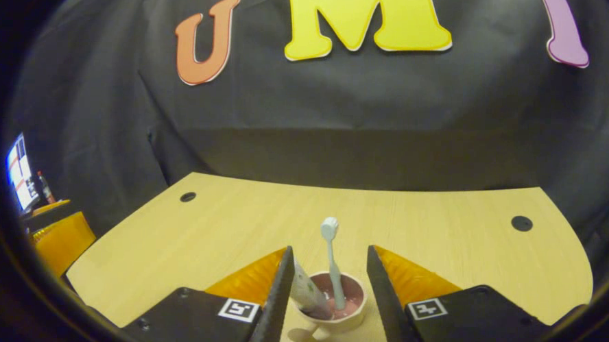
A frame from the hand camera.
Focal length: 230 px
Query: Camera distance of the counter at <441, 235> in centimeters?
Result: 35 cm
Query: Camera distance of pixel <468, 63> in centimeters?
Result: 29 cm
Query: Camera distance of pixel <157, 147> in centimeters?
Result: 77 cm
Query: Camera distance of pixel <392, 5> in centimeters?
Result: 29 cm
Query: Camera distance of pixel <424, 30> in centimeters?
Result: 30 cm
Query: Camera distance of pixel <201, 72> in centimeters?
Result: 57 cm
Query: Is pixel <297, 21> further away from the camera than pixel <507, 140>? Write 1 for yes and 0 for no.
Result: 1
Query: how far apart pixel <297, 21> and the counter at <441, 235>
In centimeters, please.
Result: 60 cm
